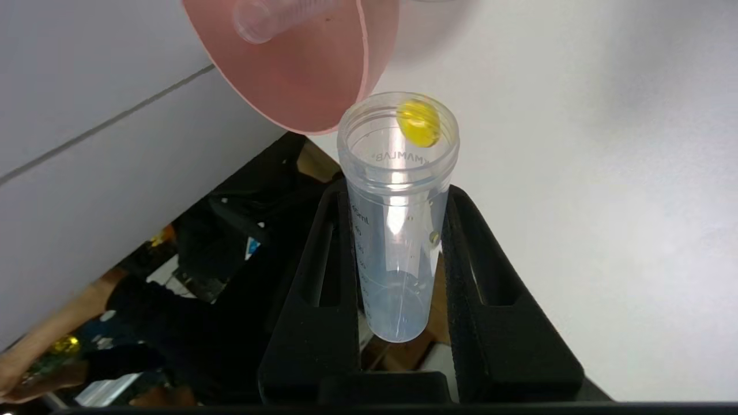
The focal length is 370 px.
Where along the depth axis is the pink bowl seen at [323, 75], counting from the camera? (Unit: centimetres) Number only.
26.8

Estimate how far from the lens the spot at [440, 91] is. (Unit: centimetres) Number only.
25.7

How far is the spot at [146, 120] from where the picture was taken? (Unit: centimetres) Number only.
39.1

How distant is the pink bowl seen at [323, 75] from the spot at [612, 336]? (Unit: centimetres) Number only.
31.2

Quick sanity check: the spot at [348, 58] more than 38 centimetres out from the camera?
No

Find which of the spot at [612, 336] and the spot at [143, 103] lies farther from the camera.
spot at [143, 103]

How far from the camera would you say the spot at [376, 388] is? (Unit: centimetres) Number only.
6.2

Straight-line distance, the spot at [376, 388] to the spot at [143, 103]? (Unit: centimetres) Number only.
40.2

